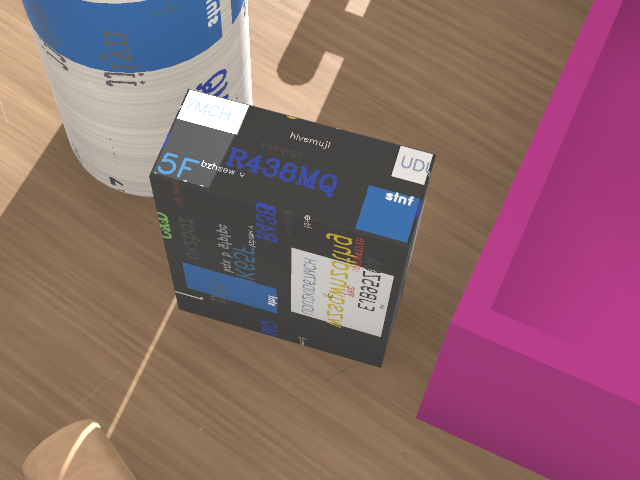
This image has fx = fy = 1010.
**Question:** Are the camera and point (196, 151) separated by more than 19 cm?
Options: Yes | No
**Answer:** Yes

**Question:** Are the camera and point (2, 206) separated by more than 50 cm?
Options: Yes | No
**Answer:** No

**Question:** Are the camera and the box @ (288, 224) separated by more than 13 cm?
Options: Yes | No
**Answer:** Yes

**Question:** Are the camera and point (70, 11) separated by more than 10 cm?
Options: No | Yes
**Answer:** Yes

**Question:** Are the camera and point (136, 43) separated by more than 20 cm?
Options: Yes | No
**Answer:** Yes

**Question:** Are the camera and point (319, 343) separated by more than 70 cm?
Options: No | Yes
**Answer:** No

